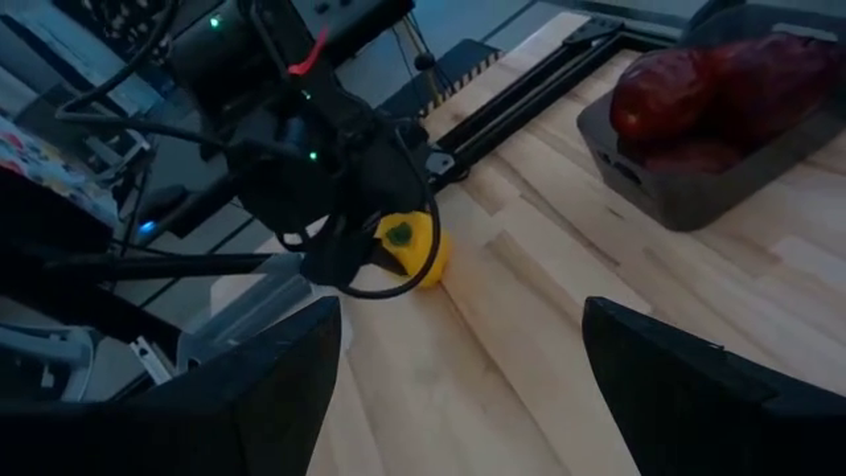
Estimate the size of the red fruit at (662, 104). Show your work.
Real span ≈ 7.0 cm
Edges: (654, 53), (668, 138)
Span in the image = sqrt((668 - 654)^2 + (138 - 53)^2) = 86 px
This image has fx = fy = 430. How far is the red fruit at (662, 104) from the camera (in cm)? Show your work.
Distance = focal length * real span / span in the image = 430 * 7.0 / 86 = 35.0 cm
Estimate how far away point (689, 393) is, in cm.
7.0
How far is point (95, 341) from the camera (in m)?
1.609
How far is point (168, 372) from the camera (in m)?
0.522
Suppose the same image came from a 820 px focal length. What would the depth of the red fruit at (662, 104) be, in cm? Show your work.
Distance = focal length * real span / span in the image = 820 * 7.0 / 86 = 66.7 cm
